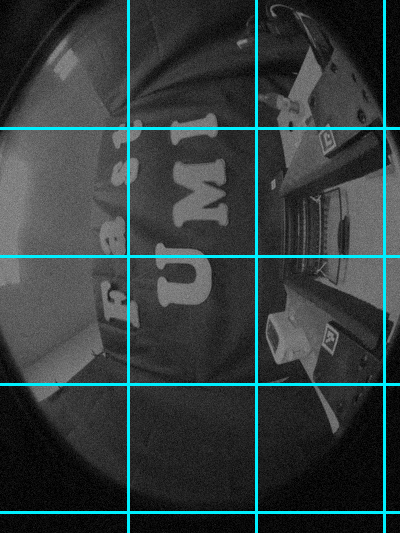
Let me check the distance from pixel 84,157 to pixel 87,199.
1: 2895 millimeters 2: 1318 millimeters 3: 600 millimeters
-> 3
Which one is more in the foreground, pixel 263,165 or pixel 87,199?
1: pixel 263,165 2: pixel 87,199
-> 1
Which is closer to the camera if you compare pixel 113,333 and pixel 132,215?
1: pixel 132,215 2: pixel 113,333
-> 1
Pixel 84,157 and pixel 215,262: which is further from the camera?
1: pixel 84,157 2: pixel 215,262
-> 1
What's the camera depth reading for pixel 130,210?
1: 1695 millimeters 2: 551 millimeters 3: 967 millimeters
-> 3
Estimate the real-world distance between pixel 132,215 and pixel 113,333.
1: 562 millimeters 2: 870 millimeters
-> 2
